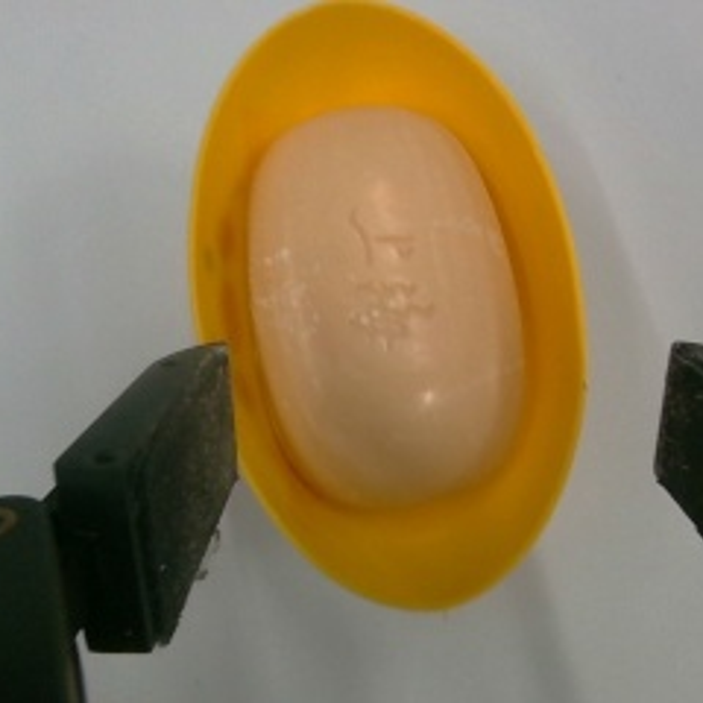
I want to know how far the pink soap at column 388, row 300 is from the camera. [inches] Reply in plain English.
The pink soap at column 388, row 300 has a depth from the camera of 5 inches.

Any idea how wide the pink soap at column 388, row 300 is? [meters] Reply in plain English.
A gripper closing on the pink soap at column 388, row 300 needs an opening of about 0.06 meters.

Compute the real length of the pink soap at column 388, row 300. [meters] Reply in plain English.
Along its longest axis, the pink soap at column 388, row 300 measures 0.09 meters.

